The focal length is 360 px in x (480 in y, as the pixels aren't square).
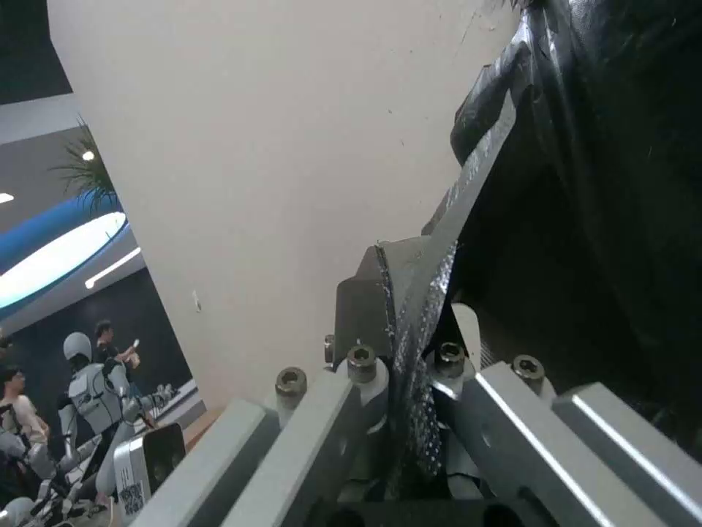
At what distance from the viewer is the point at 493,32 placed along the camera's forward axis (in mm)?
427

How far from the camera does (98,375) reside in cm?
230.4

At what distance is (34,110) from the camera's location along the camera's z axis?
10.755 feet

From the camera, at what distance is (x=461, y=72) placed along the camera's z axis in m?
0.468

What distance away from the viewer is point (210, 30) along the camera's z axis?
2.675 ft

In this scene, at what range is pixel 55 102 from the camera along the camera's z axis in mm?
3391

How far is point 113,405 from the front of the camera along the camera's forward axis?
2.326 meters

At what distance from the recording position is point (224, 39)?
0.787 metres

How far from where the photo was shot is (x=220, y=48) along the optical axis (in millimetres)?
810
